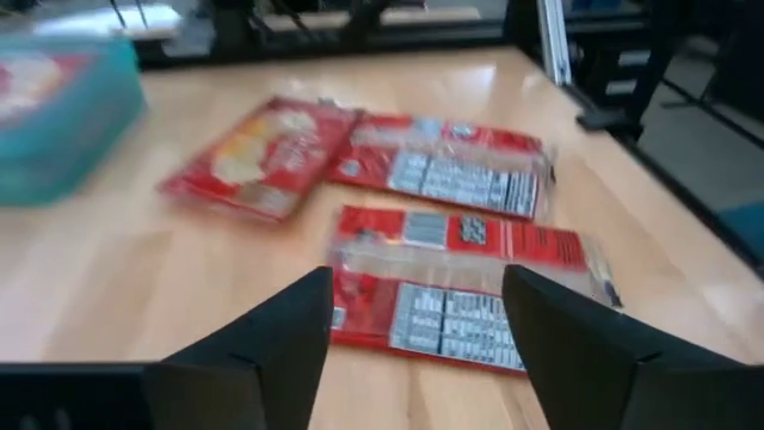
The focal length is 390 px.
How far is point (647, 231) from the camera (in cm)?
26.9
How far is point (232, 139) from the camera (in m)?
0.330
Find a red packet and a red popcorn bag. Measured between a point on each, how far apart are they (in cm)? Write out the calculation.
Red packet: at (404, 318), depth ≈ 20.8 cm
Red popcorn bag: at (479, 167), depth ≈ 29.8 cm
Gap across the image ≈ 11.2 cm
Depth gap = 29.8 - 20.8 = 9.0 cm
Total distance = √(gap across the image² + depth gap²) = √(11.2² + 9.0²) = 14.4 cm
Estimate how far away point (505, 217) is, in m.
0.273
